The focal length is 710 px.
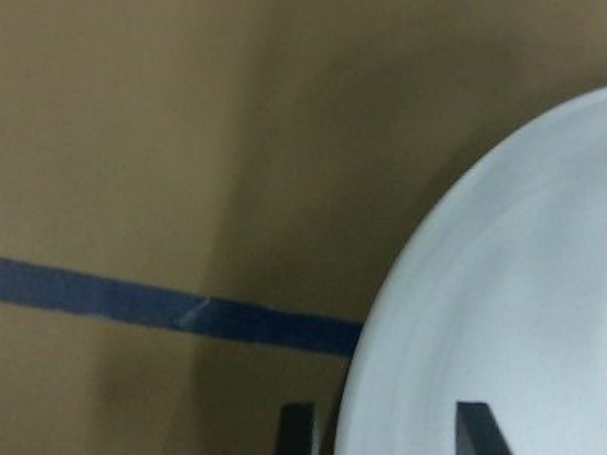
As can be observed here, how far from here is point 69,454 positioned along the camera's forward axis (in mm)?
183

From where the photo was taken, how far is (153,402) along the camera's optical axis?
0.613 feet

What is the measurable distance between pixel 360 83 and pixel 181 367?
0.295 feet

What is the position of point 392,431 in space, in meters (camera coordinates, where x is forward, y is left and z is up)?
(0.201, -0.025, -0.057)

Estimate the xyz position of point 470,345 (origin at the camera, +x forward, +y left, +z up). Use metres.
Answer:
(0.213, -0.050, -0.035)

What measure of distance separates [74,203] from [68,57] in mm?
35

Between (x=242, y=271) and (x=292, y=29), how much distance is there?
2.57 inches

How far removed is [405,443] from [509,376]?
41 millimetres

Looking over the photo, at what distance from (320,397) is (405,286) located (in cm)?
4.1

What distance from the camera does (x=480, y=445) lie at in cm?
13.8

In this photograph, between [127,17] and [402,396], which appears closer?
[127,17]

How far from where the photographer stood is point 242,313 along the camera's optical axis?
0.627 ft

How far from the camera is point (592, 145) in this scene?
207mm

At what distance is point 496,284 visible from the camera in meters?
0.213

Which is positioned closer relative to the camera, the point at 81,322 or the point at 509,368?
the point at 81,322

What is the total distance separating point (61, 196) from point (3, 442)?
6.1 cm

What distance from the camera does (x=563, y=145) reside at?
0.201m

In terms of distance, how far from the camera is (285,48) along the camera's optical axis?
0.185 m

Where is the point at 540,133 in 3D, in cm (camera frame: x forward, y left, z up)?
(18.8, -6.4, 2.5)

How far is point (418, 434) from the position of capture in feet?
0.684
